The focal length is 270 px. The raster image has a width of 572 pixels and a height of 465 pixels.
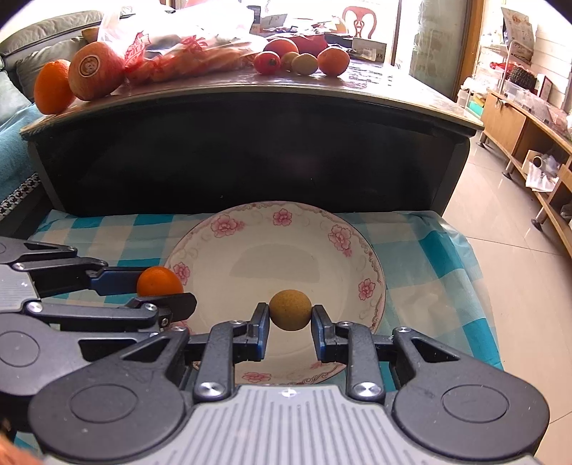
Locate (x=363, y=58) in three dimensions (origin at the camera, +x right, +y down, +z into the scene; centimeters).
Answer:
(16.7, -42.3, 46.3)

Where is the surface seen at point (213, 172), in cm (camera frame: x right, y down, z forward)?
(-7.6, -7.9, 25.8)

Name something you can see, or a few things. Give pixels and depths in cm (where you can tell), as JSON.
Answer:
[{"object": "dark table", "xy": [250, 150], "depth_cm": 24.1}, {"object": "small tan round fruit", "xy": [290, 309], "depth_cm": 13.0}, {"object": "red net bag", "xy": [186, 59]}, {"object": "plate", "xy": [222, 229], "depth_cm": 24.1}, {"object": "stickered orange fruit", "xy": [95, 70], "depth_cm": 19.0}, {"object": "blue checked cloth", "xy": [429, 272], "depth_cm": 22.7}]

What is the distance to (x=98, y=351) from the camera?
75 millimetres

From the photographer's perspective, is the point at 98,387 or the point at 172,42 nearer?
the point at 98,387

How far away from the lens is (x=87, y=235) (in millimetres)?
263

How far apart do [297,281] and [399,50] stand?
8.472ft

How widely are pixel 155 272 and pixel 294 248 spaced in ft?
0.42

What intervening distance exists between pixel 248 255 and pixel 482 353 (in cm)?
22.0

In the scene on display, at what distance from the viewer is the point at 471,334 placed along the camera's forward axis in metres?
0.17

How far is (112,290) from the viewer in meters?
0.14

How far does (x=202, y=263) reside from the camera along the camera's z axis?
224mm

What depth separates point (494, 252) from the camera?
627 mm

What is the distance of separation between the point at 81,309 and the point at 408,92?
31.4cm

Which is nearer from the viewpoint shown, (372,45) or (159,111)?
(159,111)

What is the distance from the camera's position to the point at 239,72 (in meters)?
0.24

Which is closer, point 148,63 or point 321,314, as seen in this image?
point 321,314

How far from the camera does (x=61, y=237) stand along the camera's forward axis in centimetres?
25.7
